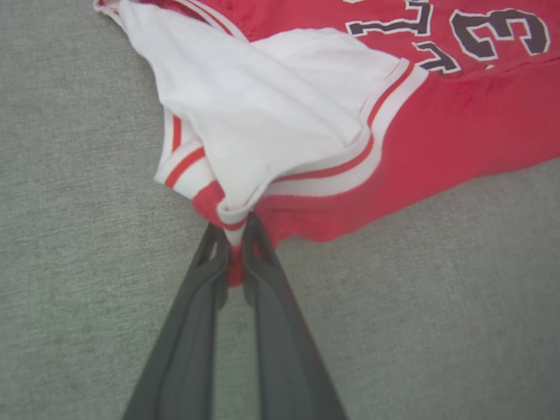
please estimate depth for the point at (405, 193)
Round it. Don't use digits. Sixteen centimetres.
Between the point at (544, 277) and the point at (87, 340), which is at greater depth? The point at (544, 277).
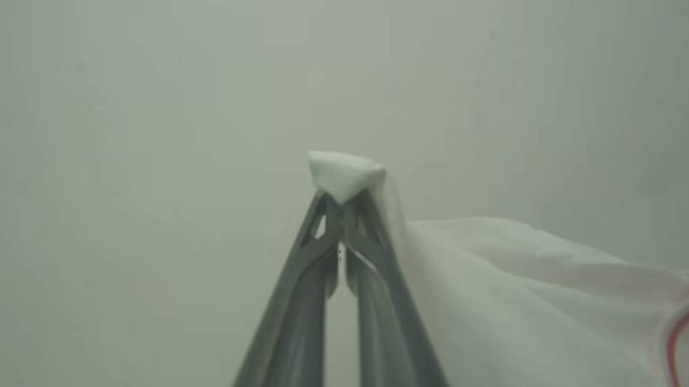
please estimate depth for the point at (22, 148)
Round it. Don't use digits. Forty-three centimetres.
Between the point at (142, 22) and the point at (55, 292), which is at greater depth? The point at (142, 22).
